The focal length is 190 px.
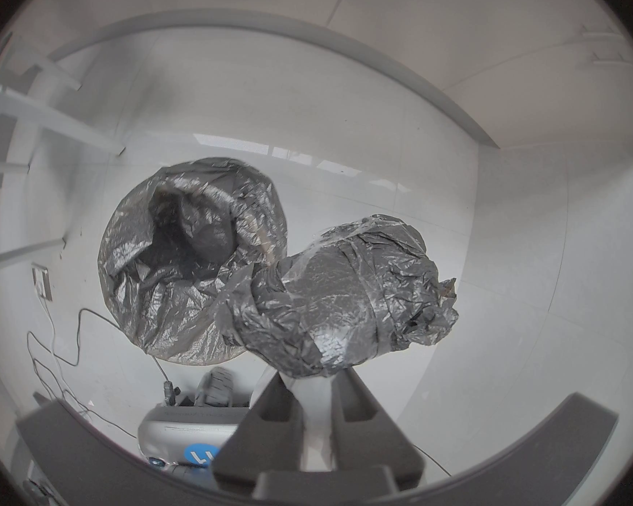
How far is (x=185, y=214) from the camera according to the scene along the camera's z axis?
0.194m

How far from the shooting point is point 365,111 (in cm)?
45.0

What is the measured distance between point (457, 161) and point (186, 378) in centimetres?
121.8

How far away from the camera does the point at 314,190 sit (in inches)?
17.80

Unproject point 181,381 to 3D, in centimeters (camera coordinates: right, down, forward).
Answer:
(-41.1, 39.6, 42.2)

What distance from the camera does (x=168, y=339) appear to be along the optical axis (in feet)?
0.599

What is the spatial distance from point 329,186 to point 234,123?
0.917ft

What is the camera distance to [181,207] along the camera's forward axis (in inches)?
7.29

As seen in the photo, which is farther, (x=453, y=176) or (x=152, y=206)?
(x=453, y=176)

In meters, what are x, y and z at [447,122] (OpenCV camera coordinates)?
(0.518, -0.507, 0.552)

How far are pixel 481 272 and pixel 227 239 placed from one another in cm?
90.2

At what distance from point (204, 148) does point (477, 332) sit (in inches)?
43.59

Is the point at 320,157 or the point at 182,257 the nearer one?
the point at 182,257

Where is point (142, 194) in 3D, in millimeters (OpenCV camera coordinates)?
(-182, -61, 145)

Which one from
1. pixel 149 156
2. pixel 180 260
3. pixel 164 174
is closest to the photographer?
pixel 164 174

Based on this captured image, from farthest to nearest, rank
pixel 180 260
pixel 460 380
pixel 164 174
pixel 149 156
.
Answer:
pixel 460 380 > pixel 149 156 > pixel 180 260 > pixel 164 174

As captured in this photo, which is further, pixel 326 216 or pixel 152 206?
pixel 326 216

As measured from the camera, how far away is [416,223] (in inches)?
22.50

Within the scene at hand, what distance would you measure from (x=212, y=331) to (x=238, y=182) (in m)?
0.186

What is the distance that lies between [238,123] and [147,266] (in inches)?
14.50

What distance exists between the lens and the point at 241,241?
0.209 m

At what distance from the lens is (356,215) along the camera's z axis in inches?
19.63

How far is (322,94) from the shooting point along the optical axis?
0.407 metres
